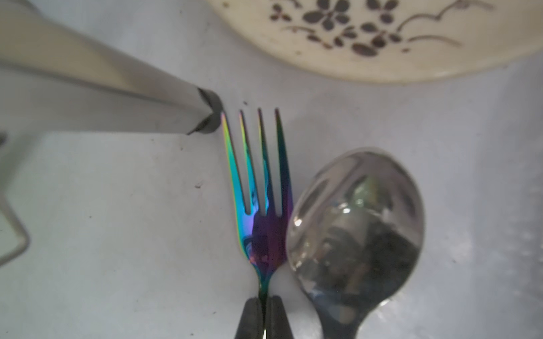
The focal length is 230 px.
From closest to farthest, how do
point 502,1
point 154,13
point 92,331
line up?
point 502,1
point 154,13
point 92,331

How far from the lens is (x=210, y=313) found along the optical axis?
0.338 ft

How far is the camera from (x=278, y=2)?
0.272 feet

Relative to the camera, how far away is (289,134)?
0.090m

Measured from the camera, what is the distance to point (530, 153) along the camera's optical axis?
0.075 m

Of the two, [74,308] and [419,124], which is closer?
[419,124]

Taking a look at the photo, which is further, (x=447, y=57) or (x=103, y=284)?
(x=103, y=284)

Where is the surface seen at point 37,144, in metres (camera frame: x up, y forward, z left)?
(0.012, 0.115, 0.123)

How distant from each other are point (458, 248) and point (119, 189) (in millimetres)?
145

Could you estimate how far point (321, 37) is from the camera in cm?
7.9

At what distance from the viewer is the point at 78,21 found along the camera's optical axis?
0.105m

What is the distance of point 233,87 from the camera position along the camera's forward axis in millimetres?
93

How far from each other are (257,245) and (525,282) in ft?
0.312

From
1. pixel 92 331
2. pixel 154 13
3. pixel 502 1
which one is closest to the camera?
pixel 502 1

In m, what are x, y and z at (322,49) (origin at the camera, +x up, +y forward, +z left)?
(0.038, 0.078, -0.017)

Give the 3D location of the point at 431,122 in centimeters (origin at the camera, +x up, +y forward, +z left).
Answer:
(1.5, 8.0, -5.5)

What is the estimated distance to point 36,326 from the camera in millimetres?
127

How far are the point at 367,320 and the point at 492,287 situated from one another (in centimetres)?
4.5

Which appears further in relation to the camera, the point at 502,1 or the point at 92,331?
the point at 92,331

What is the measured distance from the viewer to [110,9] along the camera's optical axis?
10.1 cm

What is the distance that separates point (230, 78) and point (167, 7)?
3.9cm

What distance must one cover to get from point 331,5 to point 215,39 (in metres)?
0.045

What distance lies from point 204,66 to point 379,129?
2.86 inches
